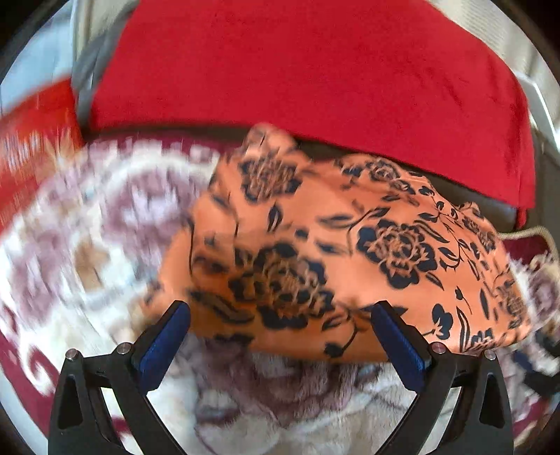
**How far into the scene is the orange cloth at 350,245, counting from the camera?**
about 0.152 m

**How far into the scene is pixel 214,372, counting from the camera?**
about 0.121 m

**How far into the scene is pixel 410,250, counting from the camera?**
about 0.147 m

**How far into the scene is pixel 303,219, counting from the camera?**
about 0.167 m

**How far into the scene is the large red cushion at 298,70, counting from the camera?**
about 0.275 m

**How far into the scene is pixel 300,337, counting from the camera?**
about 0.119 m

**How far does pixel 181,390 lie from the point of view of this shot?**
about 0.107 m

